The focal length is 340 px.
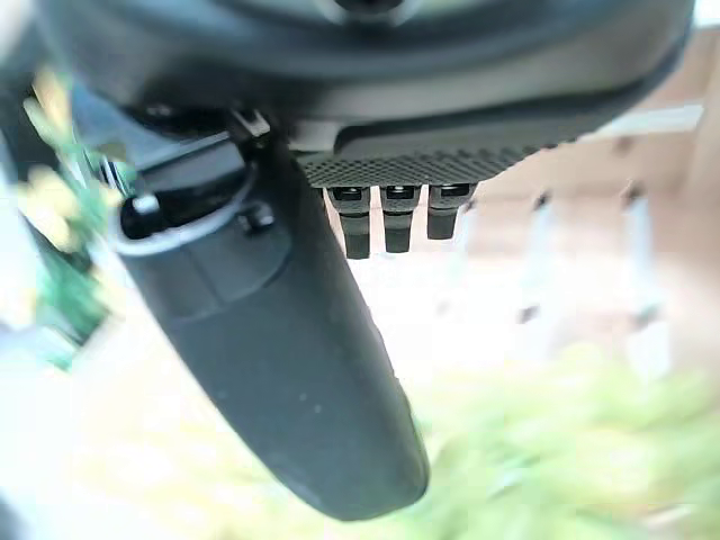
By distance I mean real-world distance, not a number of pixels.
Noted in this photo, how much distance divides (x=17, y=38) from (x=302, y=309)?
0.20 metres

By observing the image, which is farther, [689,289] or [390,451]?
[689,289]

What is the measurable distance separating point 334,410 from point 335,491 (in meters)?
0.03

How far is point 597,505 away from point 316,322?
0.21m

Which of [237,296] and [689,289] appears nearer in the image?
[237,296]

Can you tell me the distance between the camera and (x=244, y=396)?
0.07 metres

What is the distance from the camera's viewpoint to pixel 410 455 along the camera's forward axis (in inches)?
3.67

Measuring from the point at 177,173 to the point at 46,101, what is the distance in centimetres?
20.0

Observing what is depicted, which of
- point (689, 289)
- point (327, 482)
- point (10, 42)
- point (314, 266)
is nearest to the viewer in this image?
point (314, 266)

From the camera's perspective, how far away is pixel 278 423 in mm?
71

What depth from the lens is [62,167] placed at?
22.3 centimetres

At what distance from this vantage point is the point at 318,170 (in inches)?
3.15

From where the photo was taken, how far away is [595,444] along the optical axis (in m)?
0.19

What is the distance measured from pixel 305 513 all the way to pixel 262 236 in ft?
0.67

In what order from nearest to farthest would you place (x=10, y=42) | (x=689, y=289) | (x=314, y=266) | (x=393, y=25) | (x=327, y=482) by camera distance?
(x=393, y=25) → (x=314, y=266) → (x=327, y=482) → (x=10, y=42) → (x=689, y=289)

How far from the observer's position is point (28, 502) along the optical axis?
0.802 ft

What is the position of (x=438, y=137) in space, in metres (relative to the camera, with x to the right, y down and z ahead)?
(0.013, -0.023, 0.055)

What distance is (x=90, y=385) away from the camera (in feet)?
0.95

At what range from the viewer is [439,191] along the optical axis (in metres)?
0.13

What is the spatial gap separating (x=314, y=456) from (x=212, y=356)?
1.44 inches

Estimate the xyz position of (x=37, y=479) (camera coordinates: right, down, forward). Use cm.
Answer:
(-25.0, 15.7, 25.8)

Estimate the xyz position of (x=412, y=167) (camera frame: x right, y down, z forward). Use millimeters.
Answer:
(14, -28, 83)

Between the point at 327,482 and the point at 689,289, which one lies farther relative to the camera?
the point at 689,289
